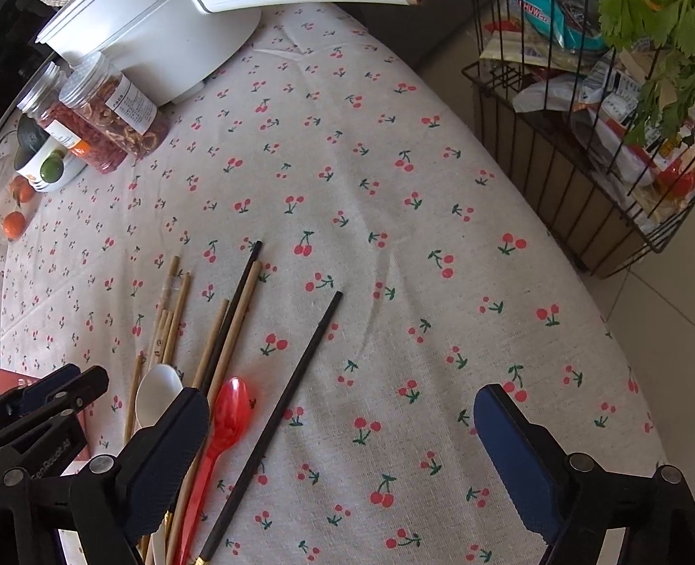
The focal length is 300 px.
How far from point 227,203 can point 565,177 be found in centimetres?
34.6

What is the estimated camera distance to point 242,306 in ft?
0.720

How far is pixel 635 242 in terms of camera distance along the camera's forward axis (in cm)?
27.4

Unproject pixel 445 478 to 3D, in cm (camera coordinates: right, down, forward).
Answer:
(4.9, 9.8, 15.4)

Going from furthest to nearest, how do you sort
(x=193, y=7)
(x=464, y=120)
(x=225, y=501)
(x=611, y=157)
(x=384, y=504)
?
(x=464, y=120), (x=611, y=157), (x=193, y=7), (x=225, y=501), (x=384, y=504)

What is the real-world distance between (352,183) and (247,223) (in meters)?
0.080

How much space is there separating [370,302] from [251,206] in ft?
0.387

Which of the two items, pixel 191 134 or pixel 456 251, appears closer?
pixel 456 251

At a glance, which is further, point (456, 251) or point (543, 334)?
point (456, 251)

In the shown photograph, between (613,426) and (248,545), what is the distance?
22.0 cm

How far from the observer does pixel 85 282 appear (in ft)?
0.926

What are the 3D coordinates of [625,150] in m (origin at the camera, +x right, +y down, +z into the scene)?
(0.251, -0.120, 0.230)

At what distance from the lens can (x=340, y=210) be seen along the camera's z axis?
0.227m

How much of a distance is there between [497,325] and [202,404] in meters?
0.145

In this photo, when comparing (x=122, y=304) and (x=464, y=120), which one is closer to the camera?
(x=122, y=304)

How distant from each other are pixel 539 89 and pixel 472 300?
26.7 centimetres

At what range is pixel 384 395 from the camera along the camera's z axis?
0.592 ft

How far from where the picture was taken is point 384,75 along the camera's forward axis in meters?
0.261

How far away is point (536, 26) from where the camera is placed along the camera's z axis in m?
0.216

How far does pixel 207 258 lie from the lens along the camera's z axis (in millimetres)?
246

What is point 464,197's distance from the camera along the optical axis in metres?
0.204

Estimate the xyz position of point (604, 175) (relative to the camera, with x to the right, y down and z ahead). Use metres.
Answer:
(0.263, -0.110, 0.282)

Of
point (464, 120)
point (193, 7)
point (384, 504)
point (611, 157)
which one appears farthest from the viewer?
point (464, 120)
